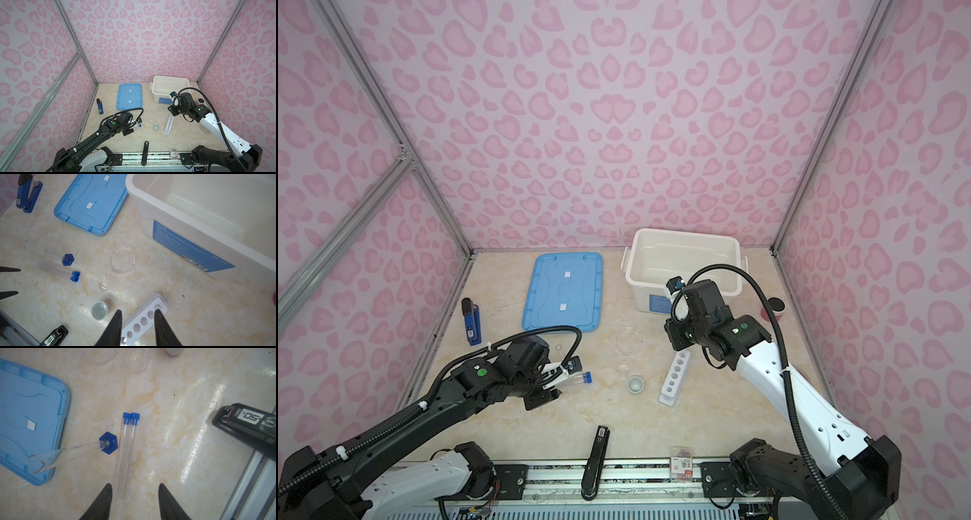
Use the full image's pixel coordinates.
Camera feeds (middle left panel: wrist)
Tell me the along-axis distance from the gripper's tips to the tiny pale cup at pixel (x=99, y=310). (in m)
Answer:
0.126
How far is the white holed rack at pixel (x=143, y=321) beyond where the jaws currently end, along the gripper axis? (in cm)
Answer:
8.4
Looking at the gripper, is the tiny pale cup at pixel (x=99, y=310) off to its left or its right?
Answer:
left
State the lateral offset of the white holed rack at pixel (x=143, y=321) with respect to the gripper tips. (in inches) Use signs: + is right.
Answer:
0.7
